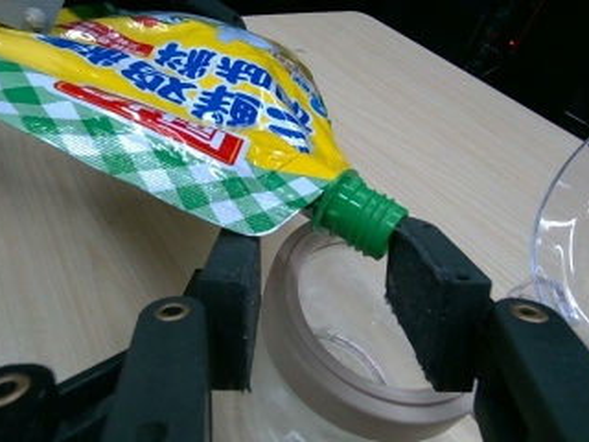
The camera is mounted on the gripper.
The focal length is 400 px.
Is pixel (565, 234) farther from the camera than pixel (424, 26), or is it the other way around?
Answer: pixel (424, 26)
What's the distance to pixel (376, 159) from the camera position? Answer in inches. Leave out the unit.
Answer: 14.1
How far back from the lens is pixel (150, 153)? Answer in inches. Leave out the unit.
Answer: 4.3
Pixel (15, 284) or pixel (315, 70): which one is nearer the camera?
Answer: pixel (15, 284)
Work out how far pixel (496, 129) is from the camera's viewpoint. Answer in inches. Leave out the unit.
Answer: 17.8
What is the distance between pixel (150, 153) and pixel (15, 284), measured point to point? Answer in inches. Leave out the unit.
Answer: 6.2
